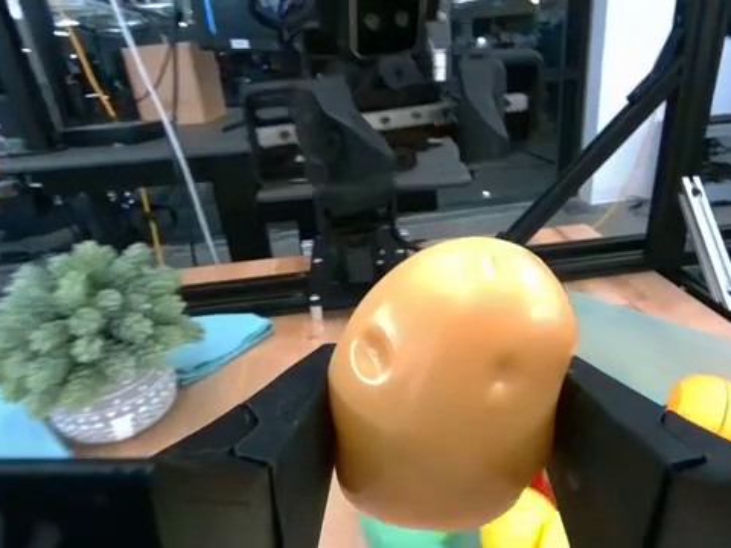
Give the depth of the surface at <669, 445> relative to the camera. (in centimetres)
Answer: 6.1 centimetres
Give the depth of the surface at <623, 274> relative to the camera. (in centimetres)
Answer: 57.0 centimetres
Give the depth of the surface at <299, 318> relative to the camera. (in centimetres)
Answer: 54.6 centimetres
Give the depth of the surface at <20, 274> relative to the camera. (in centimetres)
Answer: 36.5 centimetres
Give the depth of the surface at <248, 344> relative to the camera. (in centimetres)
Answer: 49.8 centimetres
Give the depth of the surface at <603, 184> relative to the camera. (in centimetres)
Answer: 312.2 centimetres
